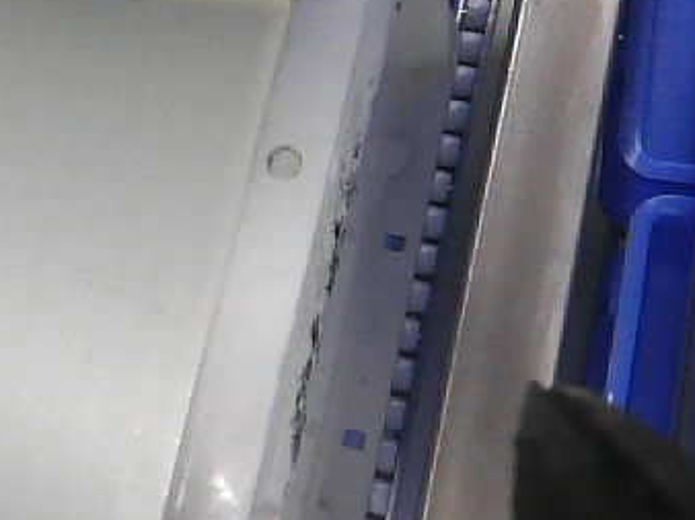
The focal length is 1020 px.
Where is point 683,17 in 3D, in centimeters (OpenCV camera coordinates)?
(26.2, -19.3, 83.5)

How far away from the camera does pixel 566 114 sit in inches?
15.18

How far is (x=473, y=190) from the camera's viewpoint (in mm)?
389

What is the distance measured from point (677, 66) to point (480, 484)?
55.1 centimetres

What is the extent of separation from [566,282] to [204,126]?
0.504 feet

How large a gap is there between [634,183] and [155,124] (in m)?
0.464

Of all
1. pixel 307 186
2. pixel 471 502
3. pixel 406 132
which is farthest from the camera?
pixel 406 132

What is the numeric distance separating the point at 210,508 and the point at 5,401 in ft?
0.768

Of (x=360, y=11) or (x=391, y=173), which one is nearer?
(x=360, y=11)

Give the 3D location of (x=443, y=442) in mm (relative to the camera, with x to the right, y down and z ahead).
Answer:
(32, 62, 357)

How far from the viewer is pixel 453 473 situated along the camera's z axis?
1.161 feet

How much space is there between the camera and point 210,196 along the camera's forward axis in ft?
1.326

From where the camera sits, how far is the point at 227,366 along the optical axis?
18.8 centimetres

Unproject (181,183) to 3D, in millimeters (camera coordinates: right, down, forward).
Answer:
(-67, -31, 407)

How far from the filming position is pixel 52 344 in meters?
0.396

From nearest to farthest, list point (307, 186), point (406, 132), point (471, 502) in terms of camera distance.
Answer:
1. point (307, 186)
2. point (471, 502)
3. point (406, 132)

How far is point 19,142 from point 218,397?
0.269 metres

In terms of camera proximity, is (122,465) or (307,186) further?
(122,465)

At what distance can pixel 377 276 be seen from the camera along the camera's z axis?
1.267 ft

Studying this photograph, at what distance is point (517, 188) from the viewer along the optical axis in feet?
1.244

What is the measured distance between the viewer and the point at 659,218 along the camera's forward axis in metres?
0.773

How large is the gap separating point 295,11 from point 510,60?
21.2 centimetres
